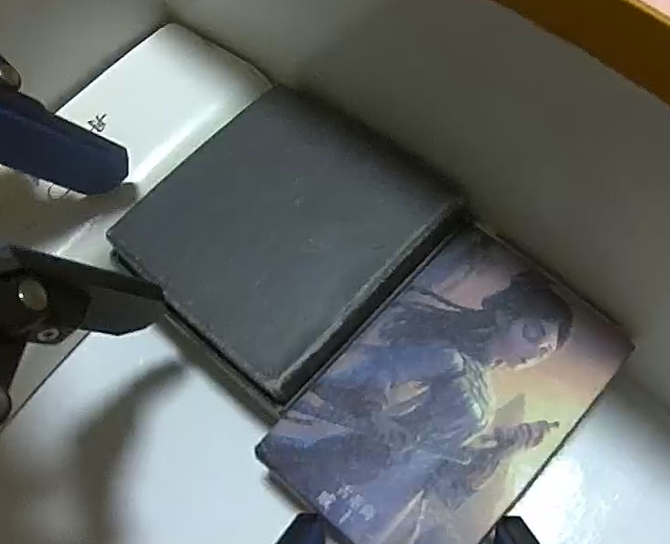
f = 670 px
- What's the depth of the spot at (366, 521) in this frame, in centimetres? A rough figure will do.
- 15 cm
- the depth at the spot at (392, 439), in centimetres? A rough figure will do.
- 16 cm
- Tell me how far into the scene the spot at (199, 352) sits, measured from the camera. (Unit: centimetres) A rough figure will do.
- 20 cm
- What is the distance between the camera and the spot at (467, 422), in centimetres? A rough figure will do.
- 16 cm
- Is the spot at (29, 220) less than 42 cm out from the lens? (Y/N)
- Y
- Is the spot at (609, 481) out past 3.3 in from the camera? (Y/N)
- Y
